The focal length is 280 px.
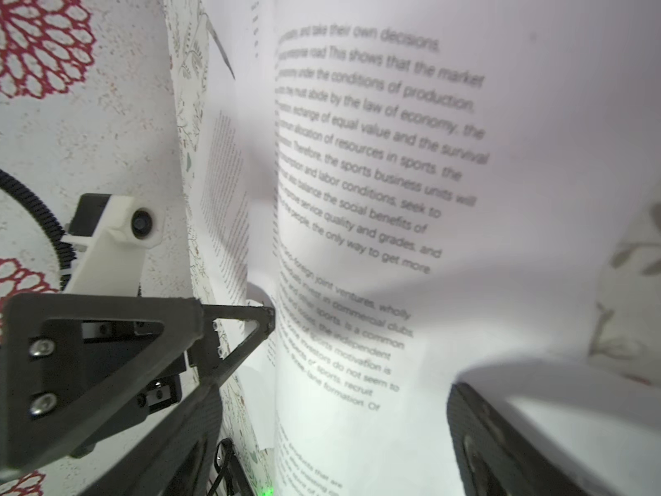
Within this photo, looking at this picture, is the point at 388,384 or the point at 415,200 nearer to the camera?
the point at 415,200

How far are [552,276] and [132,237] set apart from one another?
23.2 cm

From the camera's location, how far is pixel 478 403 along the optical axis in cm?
8.1

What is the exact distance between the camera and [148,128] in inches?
17.27

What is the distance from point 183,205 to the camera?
0.50 meters

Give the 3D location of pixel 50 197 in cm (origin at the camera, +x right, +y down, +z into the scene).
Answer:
(-39.4, -6.7, 39.5)

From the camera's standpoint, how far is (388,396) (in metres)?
0.13

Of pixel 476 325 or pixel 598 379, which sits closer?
pixel 598 379

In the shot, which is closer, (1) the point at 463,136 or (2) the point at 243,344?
(1) the point at 463,136

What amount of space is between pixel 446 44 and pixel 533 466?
10.4 centimetres

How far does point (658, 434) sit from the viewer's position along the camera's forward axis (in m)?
0.06

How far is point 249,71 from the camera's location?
0.604 ft

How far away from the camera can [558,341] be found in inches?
2.86

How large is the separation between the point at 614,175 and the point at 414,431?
0.11 m

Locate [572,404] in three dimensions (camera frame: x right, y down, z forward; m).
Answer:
(0.063, 0.038, 0.072)

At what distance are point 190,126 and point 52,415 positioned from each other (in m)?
0.31

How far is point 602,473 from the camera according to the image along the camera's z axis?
7.0 cm
